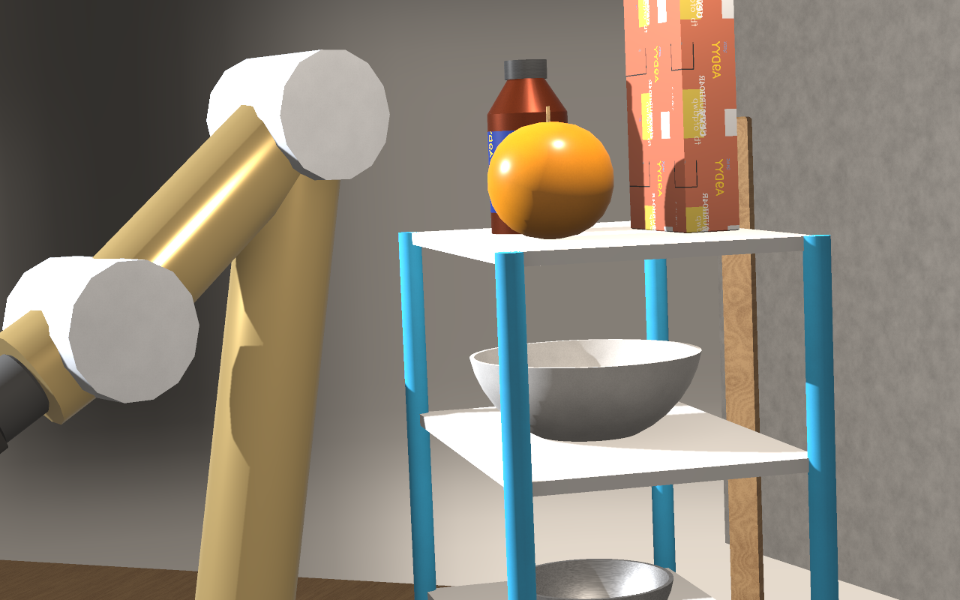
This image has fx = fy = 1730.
**From this vantage point, how far off is pixel (290, 376)? Reply in plain English.**
In this image, the depth of pixel (290, 376) is roughly 4.7ft.

**Does pixel (817, 211) fall at a range of less than 40ft from the camera?**
yes

**Distance from camera: which is greater, pixel (133, 590) or the bowl located at (596, 390)? Reply in plain English.**
Seen from the camera, of pixel (133, 590) and the bowl located at (596, 390) the further one is pixel (133, 590).

